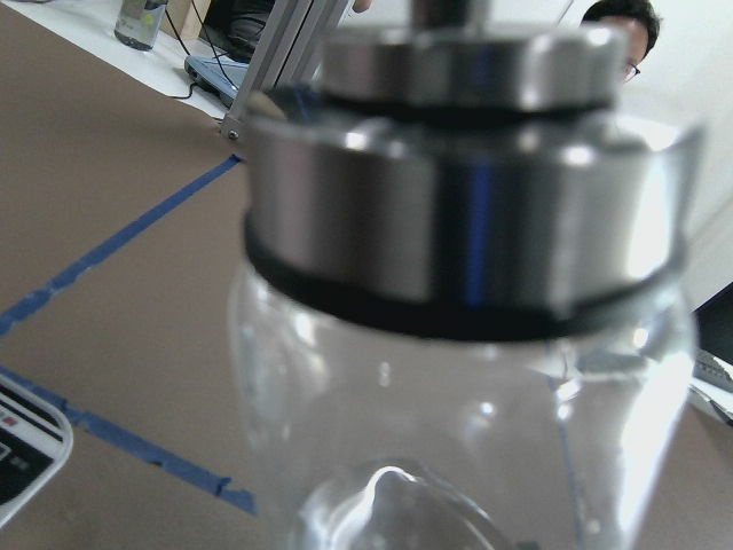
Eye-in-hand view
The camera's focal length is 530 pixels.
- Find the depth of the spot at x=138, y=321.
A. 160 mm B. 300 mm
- B
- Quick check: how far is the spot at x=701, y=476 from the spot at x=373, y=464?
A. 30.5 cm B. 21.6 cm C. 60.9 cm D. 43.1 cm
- D
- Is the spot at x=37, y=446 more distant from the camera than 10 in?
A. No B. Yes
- A
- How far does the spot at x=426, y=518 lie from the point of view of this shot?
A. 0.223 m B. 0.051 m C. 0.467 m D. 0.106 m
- A
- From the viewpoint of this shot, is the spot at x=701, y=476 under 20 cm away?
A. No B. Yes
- A
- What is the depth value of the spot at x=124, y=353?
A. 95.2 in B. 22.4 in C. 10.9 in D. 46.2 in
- C
